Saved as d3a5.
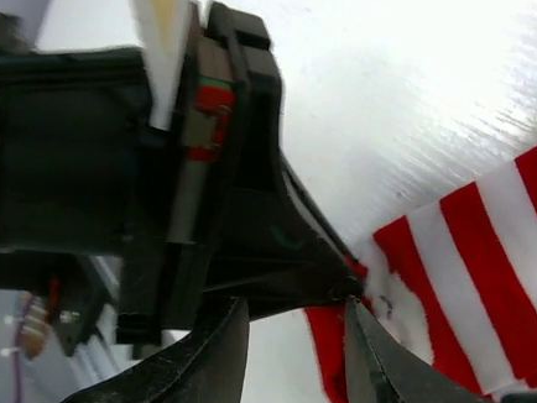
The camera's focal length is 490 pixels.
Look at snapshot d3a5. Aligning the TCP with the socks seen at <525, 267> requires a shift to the right.
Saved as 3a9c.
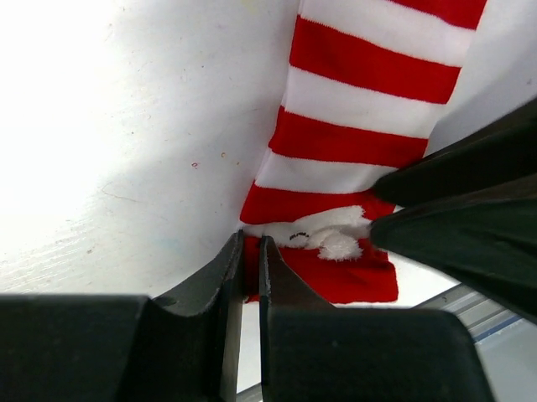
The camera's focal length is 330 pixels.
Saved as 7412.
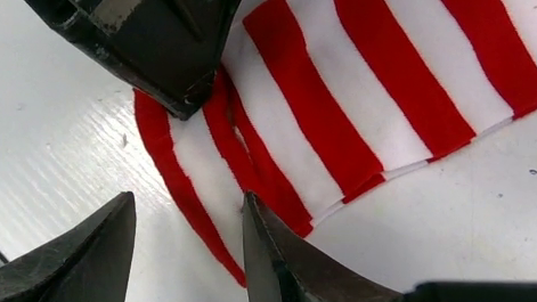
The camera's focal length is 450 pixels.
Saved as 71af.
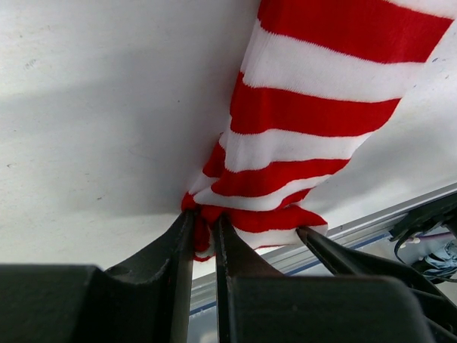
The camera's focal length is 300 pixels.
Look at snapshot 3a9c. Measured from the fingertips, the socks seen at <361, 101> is 76 millimeters away.
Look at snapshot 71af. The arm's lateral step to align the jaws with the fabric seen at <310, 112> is 40 millimeters to the right.
